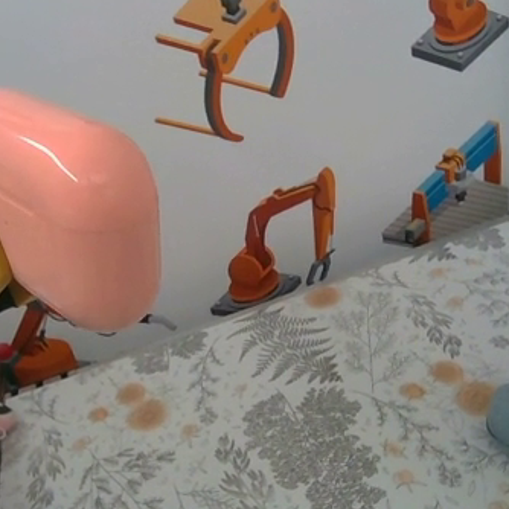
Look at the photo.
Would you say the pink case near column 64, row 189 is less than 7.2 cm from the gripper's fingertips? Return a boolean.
true
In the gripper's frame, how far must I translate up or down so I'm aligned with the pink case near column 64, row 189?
up: 3.6 cm
